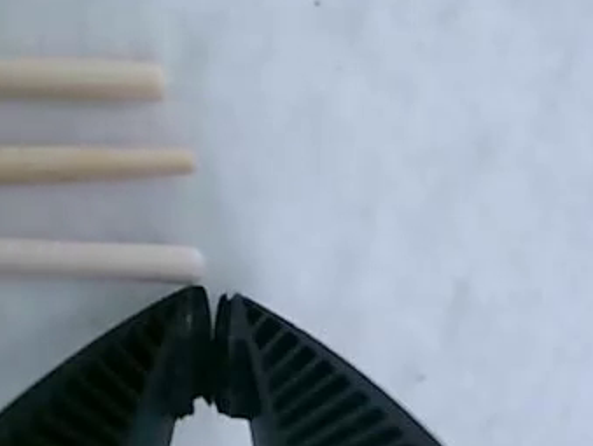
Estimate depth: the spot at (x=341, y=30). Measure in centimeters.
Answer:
12.7
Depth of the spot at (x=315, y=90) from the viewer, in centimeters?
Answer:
12.8
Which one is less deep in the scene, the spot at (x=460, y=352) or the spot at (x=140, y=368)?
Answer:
spot at (x=140, y=368)
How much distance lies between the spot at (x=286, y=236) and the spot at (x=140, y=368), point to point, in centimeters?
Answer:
3.4
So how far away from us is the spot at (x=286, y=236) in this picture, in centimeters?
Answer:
13.2
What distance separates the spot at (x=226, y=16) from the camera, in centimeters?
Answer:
12.3
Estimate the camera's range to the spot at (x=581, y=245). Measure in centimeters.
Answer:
14.4
